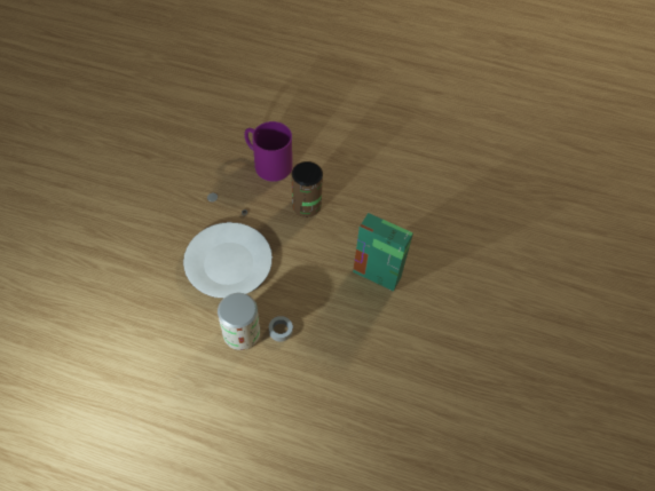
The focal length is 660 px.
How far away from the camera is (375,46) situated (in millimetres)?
1762

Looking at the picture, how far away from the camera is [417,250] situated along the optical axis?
142.6 cm

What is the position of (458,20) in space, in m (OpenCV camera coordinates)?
(0.362, -0.623, 1.829)

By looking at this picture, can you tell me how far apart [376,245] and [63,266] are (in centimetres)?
66.2

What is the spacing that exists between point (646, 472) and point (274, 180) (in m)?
0.950

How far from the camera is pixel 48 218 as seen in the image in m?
1.435

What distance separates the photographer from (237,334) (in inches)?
48.06

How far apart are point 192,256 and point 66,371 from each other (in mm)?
335

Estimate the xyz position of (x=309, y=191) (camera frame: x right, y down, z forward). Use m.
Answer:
(-0.037, -0.113, 1.377)

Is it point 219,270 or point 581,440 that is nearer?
point 581,440

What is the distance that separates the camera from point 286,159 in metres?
1.467

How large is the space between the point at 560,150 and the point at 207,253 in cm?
87.3

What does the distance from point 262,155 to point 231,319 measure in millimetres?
412

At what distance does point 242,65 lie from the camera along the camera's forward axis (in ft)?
5.598

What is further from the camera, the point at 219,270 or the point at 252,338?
the point at 219,270

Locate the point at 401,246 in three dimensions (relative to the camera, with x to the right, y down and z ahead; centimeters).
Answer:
(13.7, 0.2, 122.5)

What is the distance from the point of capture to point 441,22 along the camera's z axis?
5.978 feet

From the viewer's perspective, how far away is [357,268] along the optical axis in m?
1.367

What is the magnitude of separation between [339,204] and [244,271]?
0.894 feet

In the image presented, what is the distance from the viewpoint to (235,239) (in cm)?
141.5
